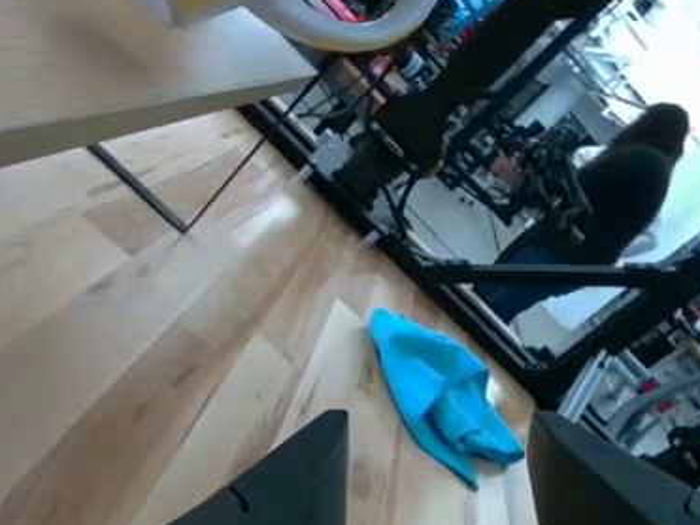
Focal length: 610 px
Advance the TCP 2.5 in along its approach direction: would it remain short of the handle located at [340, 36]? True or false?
true
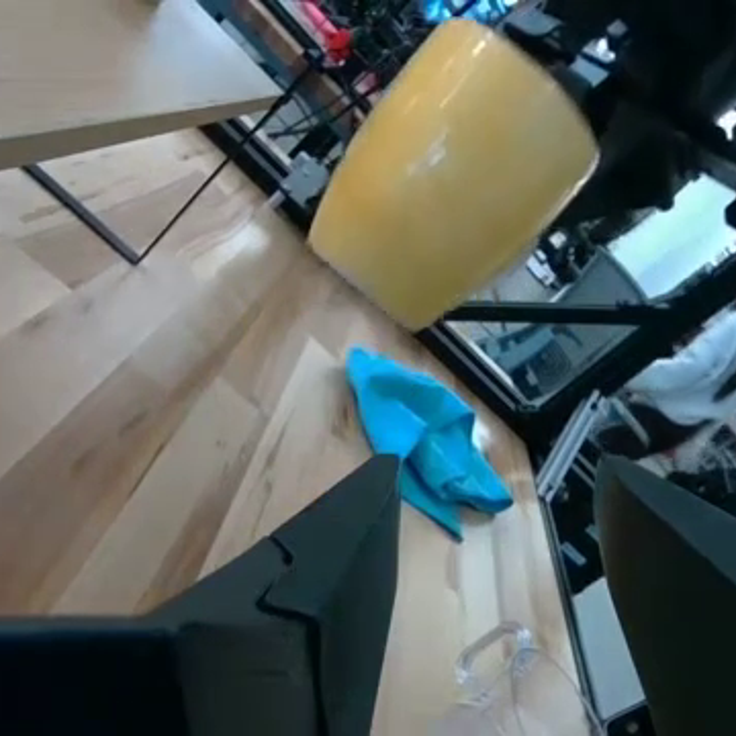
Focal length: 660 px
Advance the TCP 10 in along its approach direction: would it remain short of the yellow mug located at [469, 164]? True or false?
false
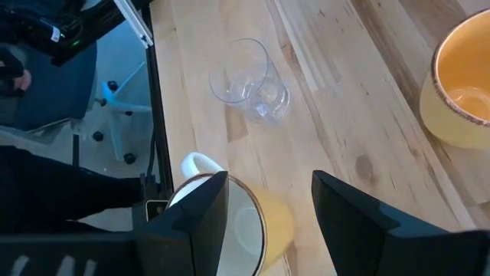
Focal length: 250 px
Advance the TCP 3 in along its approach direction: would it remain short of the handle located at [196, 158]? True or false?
true
